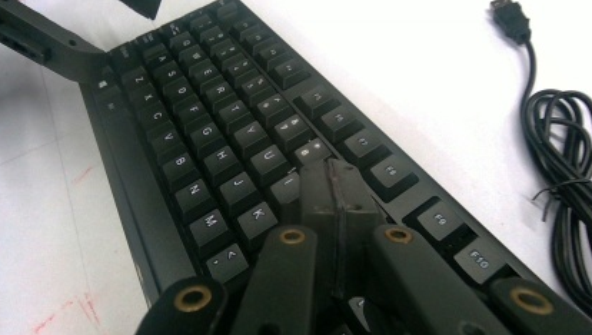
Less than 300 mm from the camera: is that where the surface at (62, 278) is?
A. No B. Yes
B.
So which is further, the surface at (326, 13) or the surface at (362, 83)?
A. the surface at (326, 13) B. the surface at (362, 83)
A.
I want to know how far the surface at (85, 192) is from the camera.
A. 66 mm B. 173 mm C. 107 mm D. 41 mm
B.
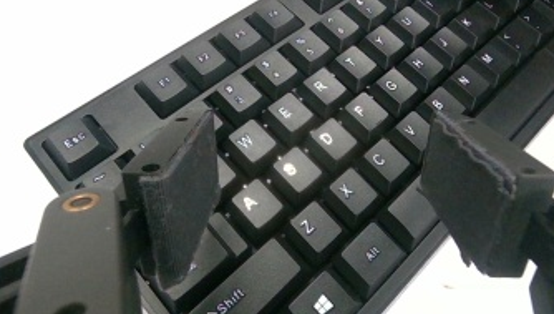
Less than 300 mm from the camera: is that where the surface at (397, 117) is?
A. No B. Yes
B.
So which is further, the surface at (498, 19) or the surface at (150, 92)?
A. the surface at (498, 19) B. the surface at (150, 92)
A.
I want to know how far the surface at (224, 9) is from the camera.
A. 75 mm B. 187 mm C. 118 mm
B.
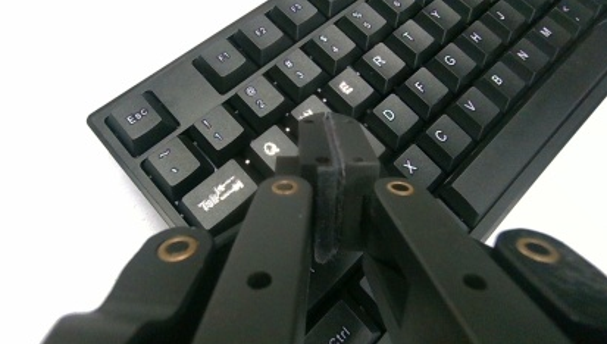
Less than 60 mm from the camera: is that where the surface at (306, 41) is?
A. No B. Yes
A.
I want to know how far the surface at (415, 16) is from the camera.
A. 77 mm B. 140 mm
B.
